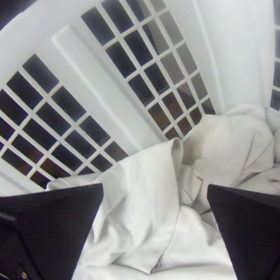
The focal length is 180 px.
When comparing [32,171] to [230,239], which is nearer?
[230,239]

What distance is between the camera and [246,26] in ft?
0.470

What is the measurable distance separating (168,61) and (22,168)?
197mm

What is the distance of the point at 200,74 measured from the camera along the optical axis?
201 millimetres

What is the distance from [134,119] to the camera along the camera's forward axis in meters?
0.190

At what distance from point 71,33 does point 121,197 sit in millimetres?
170

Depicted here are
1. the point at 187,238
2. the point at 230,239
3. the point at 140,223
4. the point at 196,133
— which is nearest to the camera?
the point at 230,239

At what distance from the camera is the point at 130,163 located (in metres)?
0.194

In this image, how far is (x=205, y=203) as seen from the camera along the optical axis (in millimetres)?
170

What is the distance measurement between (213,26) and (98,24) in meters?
0.130

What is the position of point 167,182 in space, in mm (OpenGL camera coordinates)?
(27, -42, -172)

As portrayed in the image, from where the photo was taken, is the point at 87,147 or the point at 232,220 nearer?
the point at 232,220

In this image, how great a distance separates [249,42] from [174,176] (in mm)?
175

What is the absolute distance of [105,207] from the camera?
178 millimetres

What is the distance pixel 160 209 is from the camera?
16.8 cm

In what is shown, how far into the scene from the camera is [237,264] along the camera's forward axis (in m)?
0.064

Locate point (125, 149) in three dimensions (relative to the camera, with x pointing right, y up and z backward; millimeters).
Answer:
(-17, -10, -201)

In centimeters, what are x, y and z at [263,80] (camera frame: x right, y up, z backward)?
(15.1, 7.5, -17.4)

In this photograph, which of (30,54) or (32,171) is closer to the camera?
(30,54)

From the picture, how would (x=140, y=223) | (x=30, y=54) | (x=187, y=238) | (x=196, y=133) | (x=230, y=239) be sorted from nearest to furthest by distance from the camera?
(x=230, y=239) → (x=30, y=54) → (x=187, y=238) → (x=140, y=223) → (x=196, y=133)

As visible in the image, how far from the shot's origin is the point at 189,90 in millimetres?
206

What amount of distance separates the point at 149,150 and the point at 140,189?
4.2 centimetres

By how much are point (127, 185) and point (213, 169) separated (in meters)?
0.094
